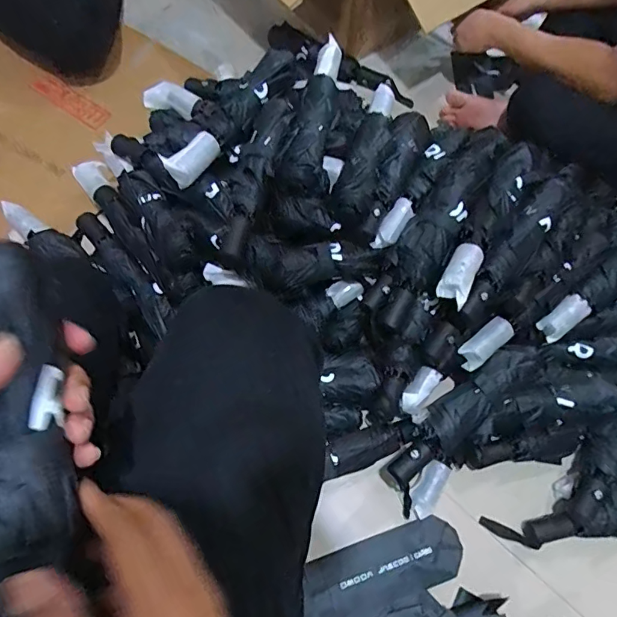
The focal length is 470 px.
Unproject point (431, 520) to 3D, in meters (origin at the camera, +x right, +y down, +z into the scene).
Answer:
(0.179, 0.309, 0.689)

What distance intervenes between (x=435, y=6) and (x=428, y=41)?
2.66 inches

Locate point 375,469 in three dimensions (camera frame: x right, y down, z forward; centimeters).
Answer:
(10.1, 24.4, 71.3)

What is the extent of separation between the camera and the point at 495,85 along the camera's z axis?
1048 millimetres

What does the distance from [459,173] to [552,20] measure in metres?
0.653

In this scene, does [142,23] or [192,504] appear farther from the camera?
[142,23]

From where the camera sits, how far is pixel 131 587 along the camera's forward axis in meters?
0.236

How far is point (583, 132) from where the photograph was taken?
2.682ft

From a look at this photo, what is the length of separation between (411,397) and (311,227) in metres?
0.283

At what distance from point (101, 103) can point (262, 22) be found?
482 mm

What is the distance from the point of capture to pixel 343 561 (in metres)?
0.664

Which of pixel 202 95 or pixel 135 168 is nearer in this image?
pixel 135 168

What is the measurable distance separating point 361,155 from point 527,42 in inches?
15.88

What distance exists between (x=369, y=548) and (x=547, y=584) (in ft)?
0.831

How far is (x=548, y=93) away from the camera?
0.812 m

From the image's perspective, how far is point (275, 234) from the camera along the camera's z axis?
0.684m

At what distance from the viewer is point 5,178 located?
34.03 inches

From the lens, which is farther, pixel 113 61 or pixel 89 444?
pixel 113 61

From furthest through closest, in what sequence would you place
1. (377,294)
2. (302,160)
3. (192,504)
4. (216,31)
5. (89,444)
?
(216,31), (377,294), (302,160), (192,504), (89,444)

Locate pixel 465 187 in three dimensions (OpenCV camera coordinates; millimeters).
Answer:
(218, -168, 658)

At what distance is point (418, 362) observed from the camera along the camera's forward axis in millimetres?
684

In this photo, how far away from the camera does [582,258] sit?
70.7 cm

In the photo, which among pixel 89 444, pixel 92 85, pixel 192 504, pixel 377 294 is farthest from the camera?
pixel 92 85
